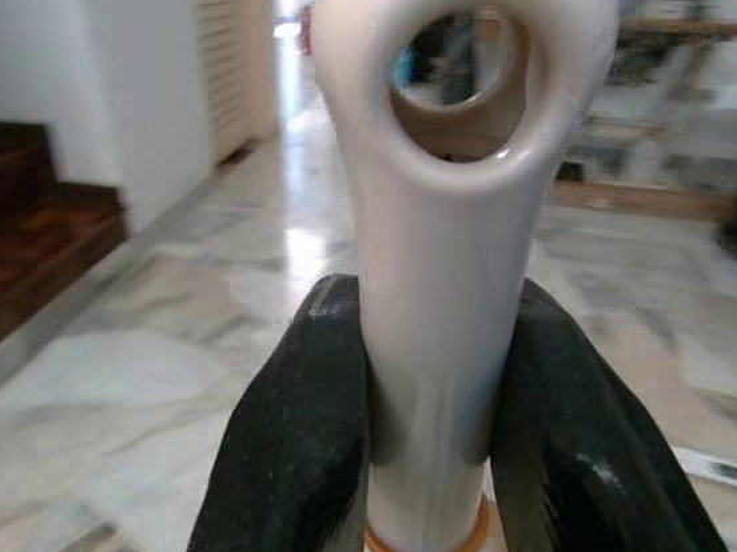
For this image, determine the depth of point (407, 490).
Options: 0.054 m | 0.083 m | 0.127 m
0.083 m

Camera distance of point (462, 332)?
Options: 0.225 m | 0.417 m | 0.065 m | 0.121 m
0.065 m

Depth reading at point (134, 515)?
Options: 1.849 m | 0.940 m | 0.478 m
0.940 m

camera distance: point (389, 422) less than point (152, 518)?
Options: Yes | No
Yes

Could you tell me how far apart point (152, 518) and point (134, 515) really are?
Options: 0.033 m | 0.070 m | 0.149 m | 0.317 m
0.033 m

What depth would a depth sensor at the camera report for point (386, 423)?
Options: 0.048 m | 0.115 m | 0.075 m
0.075 m

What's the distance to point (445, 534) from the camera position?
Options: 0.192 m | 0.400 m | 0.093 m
0.093 m

